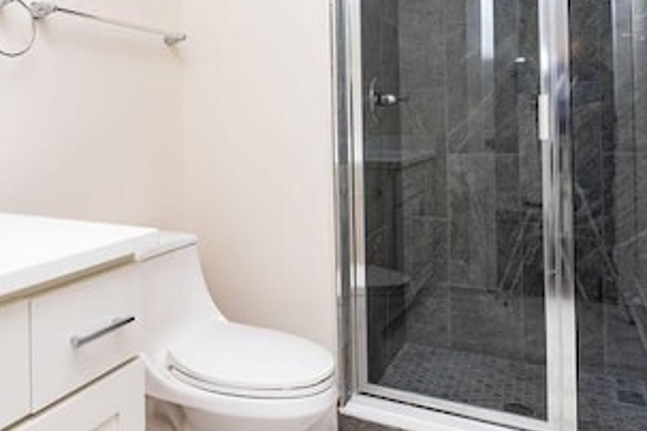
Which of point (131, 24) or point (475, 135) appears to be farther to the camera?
point (475, 135)

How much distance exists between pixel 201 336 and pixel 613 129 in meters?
1.34

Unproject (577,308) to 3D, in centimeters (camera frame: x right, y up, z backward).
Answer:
(73, -25, -191)

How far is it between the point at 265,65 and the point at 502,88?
2.51 feet

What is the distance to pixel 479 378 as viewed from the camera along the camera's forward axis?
2.10 m

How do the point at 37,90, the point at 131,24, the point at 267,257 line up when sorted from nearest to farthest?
the point at 37,90 → the point at 131,24 → the point at 267,257

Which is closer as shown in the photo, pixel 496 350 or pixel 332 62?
pixel 332 62

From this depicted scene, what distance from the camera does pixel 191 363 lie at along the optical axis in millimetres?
1460

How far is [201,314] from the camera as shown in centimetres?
172

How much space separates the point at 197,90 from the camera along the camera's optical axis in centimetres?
200

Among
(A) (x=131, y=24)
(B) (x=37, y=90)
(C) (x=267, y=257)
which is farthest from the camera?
(C) (x=267, y=257)

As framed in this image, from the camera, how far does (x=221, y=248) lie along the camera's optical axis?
6.76 feet

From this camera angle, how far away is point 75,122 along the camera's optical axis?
1.56 m

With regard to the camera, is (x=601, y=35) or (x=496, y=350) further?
(x=496, y=350)

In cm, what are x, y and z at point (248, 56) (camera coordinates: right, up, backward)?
(-26, 54, -192)

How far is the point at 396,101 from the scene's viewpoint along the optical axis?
81.7 inches

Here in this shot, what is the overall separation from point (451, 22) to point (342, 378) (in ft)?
4.02

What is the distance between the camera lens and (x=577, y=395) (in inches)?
73.9

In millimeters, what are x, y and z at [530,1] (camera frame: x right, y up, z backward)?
(620, 659, -1801)

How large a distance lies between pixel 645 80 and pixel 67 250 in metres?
1.68

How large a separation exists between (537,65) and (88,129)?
1346mm

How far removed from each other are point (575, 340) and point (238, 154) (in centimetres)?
116

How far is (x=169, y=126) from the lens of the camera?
1.97 metres
